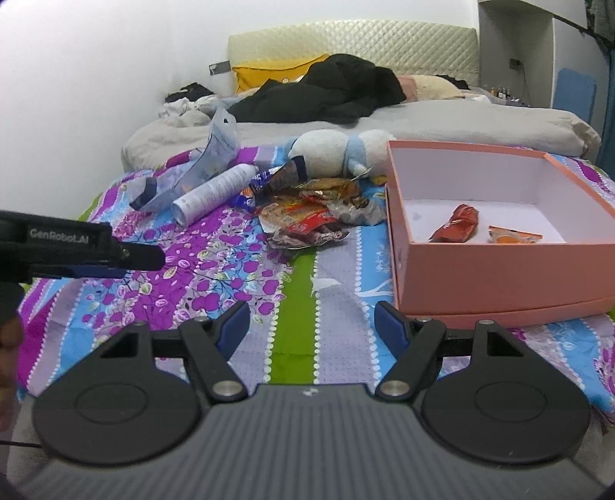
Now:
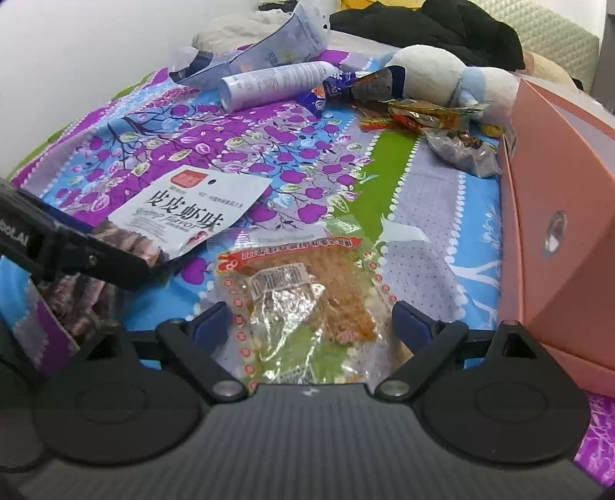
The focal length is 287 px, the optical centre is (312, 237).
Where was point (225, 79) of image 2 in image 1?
[176, 202]
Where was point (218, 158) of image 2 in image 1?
[197, 268]
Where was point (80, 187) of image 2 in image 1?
[102, 310]
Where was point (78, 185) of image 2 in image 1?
[99, 309]
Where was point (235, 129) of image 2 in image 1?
[199, 243]
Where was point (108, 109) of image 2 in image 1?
hidden
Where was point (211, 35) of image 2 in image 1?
[139, 149]
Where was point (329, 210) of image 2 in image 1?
[280, 283]
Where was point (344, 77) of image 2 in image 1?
[262, 177]
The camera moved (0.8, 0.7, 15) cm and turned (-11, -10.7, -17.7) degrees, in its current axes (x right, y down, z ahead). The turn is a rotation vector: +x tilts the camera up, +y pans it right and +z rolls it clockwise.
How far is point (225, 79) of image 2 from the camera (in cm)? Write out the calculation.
Match in image 1: (176, 202)
Lens distortion: too large to triangulate
Depth by eye ≈ 35.2 cm
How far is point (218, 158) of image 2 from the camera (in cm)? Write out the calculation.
Match in image 1: (197, 268)
Lens distortion: too large to triangulate
Depth by eye ≈ 27.6 cm
